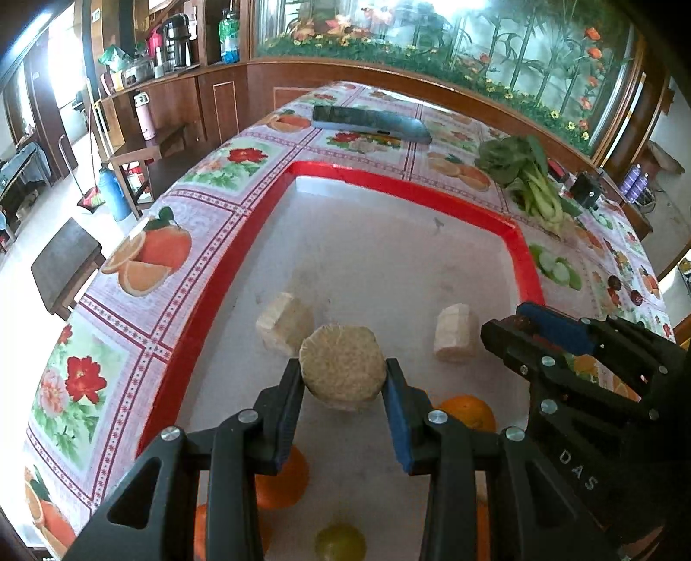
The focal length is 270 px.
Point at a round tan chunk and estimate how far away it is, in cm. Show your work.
Position in the image: (341, 359)
Opposite edges: (301, 367), (385, 367)
Size in pixels = 385 - 301 = 84 px
Real size ≈ 3.3 cm
Distance from the camera = focal length × real size / size in pixels = 270 × 3.3 / 84 = 10.6 cm
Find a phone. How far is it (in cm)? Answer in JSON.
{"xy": [356, 119], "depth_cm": 29.9}
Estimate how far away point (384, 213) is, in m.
0.208
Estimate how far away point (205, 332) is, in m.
0.127
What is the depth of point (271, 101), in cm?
98.0
